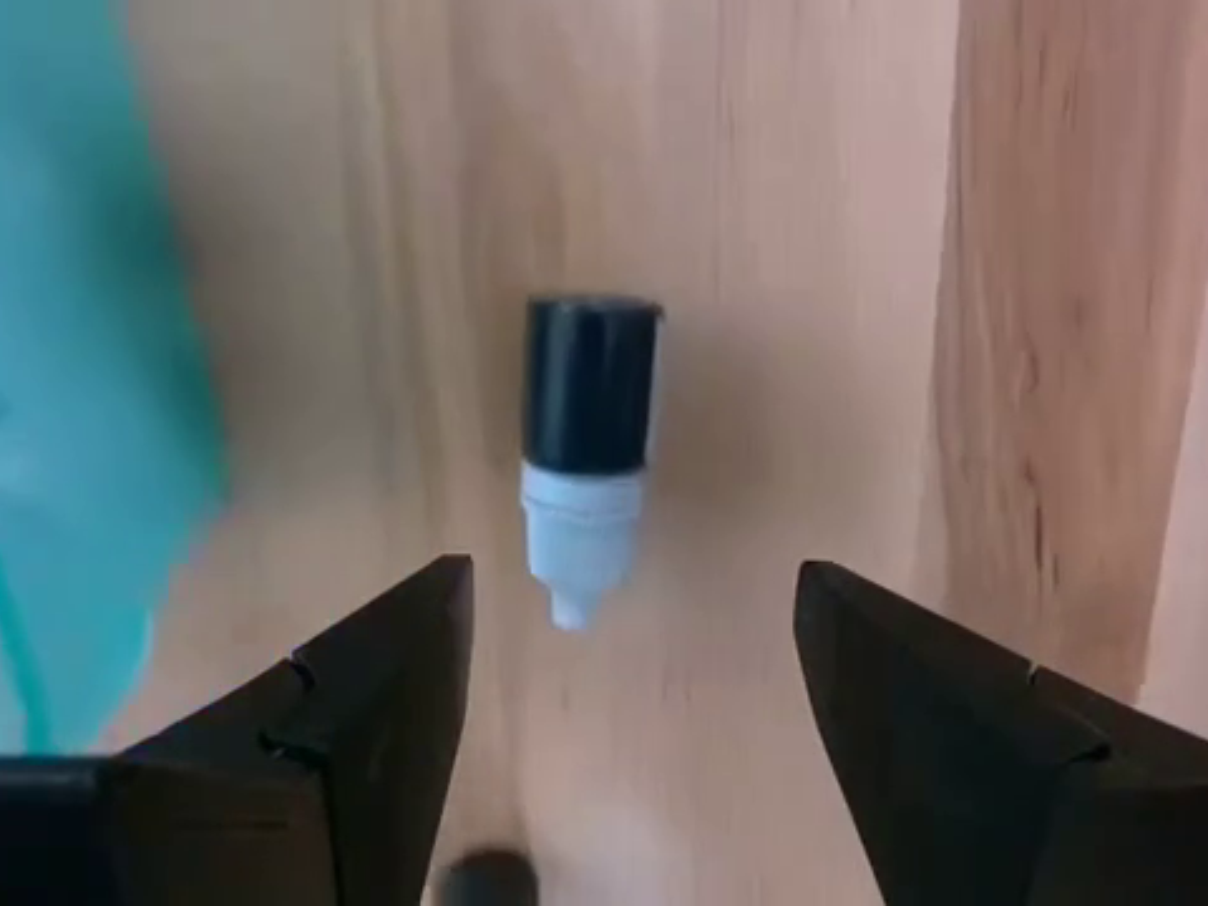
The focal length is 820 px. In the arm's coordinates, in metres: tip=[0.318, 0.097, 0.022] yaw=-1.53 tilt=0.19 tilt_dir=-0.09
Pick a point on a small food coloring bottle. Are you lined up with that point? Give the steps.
Small food coloring bottle: at (590, 454)
Spot straight below the gripper: (637, 557)
Error right in the image ≈ -0.008 m
Error up in the image ≈ 0.019 m
Image right, in the arm's axes = (cos(yaw), sin(yaw)) = (cos(-1.53), sin(-1.53)) = (0.041, -0.999)
Image up, in the arm's axes = (-sin(yaw), cos(yaw)) = (0.999, 0.041)
Move = error right * image right + error up * image up = -0.008 * (0.041, -0.999) + 0.019 * (0.999, 0.041) = (0.019, 0.009) m
New position = tip + move = (0.318, 0.097) + (0.019, 0.009) = (0.337, 0.106) m
Distance to move = sqrt(0.019^2 + 0.009^2) = 0.021 m
Lined up (within 0.02 m)? 0.021 >= 0.02, so no
